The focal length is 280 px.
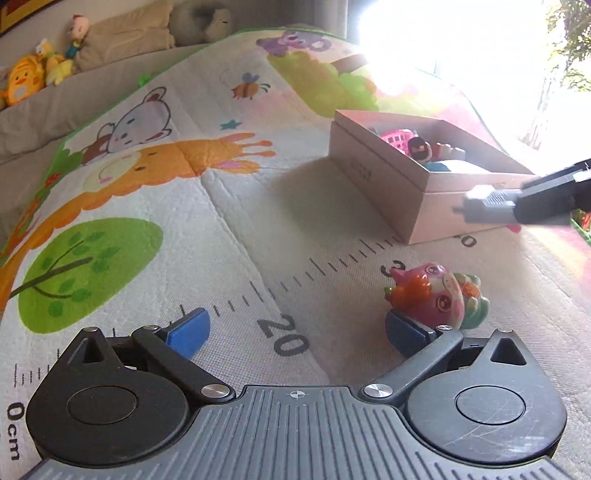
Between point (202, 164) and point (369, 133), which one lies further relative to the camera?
point (202, 164)

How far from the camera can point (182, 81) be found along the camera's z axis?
1.798 ft

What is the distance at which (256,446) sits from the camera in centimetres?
4.3

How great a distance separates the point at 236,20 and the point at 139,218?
4.173ft

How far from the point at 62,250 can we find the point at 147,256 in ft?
0.361

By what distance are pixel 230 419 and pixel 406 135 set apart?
0.316 meters

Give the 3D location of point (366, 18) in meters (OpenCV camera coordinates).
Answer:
(0.288, -0.932, 0.831)

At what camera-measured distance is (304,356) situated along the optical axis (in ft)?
0.483

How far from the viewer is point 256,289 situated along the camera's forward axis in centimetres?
18.5

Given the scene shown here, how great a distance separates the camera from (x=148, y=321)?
0.154 metres

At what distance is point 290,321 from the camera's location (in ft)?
0.545

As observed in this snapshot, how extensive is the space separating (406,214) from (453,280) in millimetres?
105

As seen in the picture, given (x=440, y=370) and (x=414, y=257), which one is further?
(x=414, y=257)

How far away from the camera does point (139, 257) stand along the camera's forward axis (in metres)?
0.201

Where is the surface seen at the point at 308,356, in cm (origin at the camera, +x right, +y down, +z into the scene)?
(0.6, 6.3, 14.7)

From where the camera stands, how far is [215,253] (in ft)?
0.690

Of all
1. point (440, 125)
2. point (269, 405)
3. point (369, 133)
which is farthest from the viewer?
point (440, 125)

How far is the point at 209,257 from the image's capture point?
0.675 feet

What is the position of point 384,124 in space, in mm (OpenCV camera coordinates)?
(124, -170, 352)

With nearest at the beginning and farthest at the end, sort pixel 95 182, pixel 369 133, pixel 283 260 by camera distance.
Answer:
1. pixel 283 260
2. pixel 369 133
3. pixel 95 182

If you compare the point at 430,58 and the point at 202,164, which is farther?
the point at 430,58

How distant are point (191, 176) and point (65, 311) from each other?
0.214 metres

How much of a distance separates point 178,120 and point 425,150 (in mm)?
510
